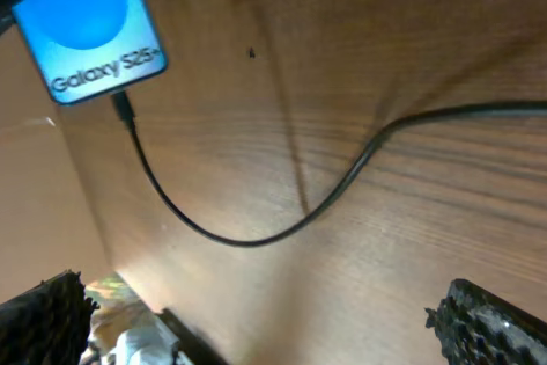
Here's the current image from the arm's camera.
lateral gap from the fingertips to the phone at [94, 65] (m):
0.101 to the left
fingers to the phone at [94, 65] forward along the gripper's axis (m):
0.146
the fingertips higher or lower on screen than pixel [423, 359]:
higher
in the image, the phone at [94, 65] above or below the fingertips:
above
